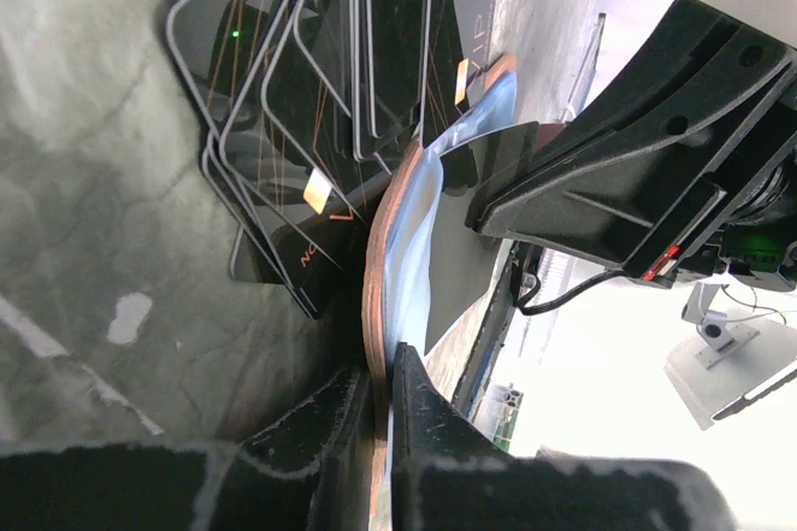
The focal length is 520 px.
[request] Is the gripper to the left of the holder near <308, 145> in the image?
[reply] nope
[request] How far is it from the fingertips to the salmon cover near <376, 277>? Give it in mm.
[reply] ~41 millimetres
